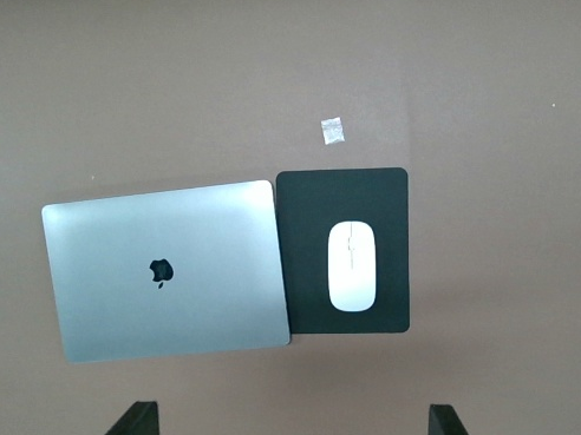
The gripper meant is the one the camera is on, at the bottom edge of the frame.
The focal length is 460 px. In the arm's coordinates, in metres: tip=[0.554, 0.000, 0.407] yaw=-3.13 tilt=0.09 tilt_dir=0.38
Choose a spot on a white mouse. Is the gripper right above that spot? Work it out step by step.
White mouse: pixel (350, 237)
Where the gripper would land: (342, 253)
Gap right in the picture ≈ 0.010 m
Gap up in the picture ≈ 0.019 m
Picture right, in the arm's axes = (cos(yaw), sin(yaw)) = (cos(-3.13), sin(-3.13)) = (-1.000, -0.012)
Picture up, in the arm's axes = (-sin(yaw), cos(yaw)) = (0.012, -1.000)
Move = gap right · picture right + gap up · picture up = 0.010 · (-1.000, -0.012) + 0.019 · (0.012, -1.000) = (-0.010, -0.019) m
Goal = tip + move = (0.554, 0.000) + (-0.010, -0.019) = (0.544, -0.019) m
Length of the move = √((-0.010)² + (-0.019)²) = 0.021 m
Lined up (within 0.02 m)? 0.021 ≥ 0.02, so no
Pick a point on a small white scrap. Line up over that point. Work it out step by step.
Small white scrap: pixel (332, 125)
Where the gripper would land: (342, 253)
Gap right in the picture ≈ -0.010 m
Gap up in the picture ≈ 0.156 m
Picture right, in the arm's axes = (cos(yaw), sin(yaw)) = (cos(-3.13), sin(-3.13)) = (-1.000, -0.012)
Picture up, in the arm's axes = (-sin(yaw), cos(yaw)) = (0.012, -1.000)
Move = gap right · picture right + gap up · picture up = -0.010 · (-1.000, -0.012) + 0.156 · (0.012, -1.000) = (0.012, -0.156) m
Goal = tip + move = (0.554, 0.000) + (0.012, -0.156) = (0.566, -0.156) m
Length of the move = √(0.012² + (-0.156)²) = 0.156 m
Lined up before moving (within 0.02 m)? 0.156 ≥ 0.02, so no
